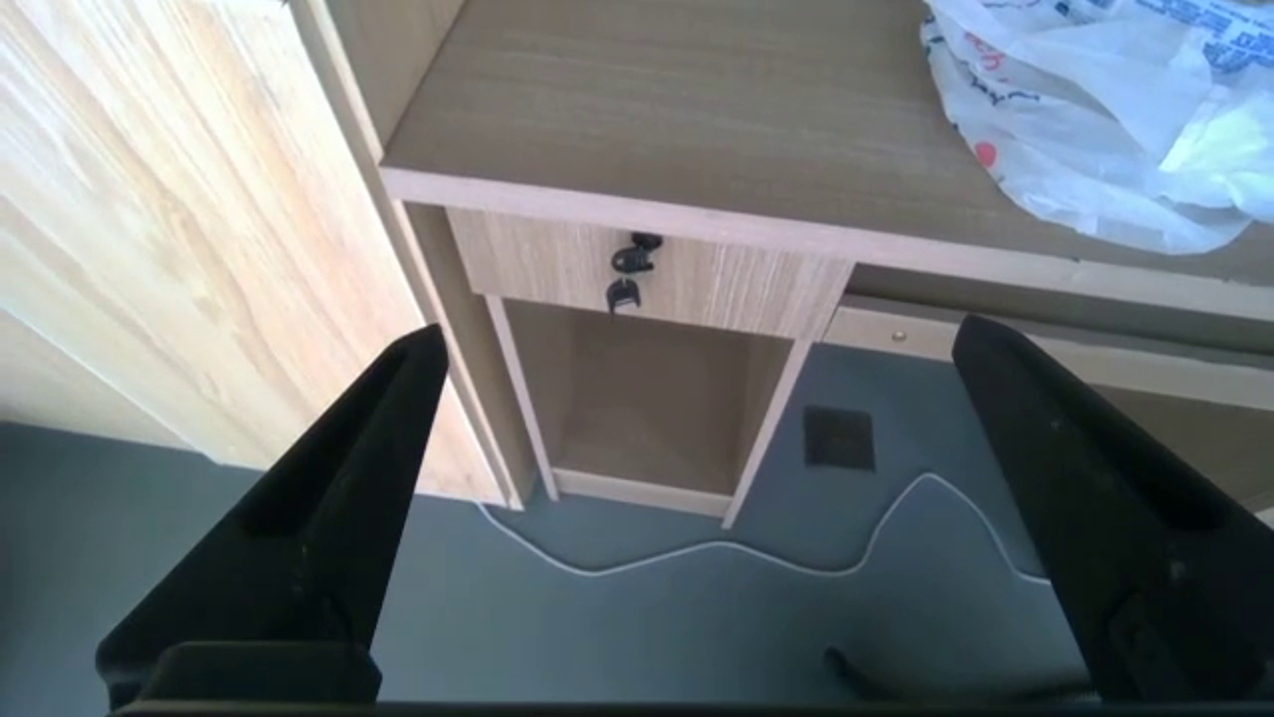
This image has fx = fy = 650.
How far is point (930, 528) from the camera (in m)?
1.026
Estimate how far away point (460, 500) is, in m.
1.009
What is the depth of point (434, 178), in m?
0.412
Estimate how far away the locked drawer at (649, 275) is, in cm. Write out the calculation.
True size ≈ 28.3 cm
Edge pixels: (461, 250), (836, 301)
Apparent size = √((836 − 461)² + (301 − 250)²) = 378 px
Distance from the camera = focal length × true size / apparent size = 650 × 28.3 / 378 = 48.7 cm
